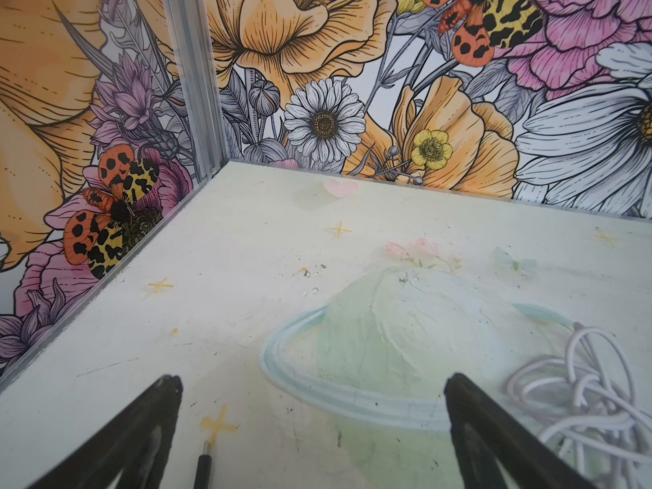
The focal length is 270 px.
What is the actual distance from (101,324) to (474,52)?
48.4 cm

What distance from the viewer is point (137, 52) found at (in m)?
0.306

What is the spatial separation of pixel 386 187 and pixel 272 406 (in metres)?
0.315

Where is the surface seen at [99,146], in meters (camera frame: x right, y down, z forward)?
(-0.242, -0.098, 0.279)

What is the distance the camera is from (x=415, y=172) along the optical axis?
449 millimetres

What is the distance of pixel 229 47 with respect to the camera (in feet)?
1.268

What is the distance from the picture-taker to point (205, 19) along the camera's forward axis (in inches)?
14.50

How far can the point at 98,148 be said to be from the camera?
0.916 ft

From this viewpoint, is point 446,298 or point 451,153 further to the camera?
point 451,153

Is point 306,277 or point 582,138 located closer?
point 306,277

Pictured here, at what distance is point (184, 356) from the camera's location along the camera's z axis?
20.8 centimetres

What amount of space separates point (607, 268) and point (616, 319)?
0.076 meters

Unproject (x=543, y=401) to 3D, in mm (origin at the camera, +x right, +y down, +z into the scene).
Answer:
(154, 104, 206)

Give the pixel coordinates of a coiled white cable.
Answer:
(580, 393)

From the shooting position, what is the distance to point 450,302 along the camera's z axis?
264 millimetres

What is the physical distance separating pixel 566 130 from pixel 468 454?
44.9 centimetres

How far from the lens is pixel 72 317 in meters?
0.226
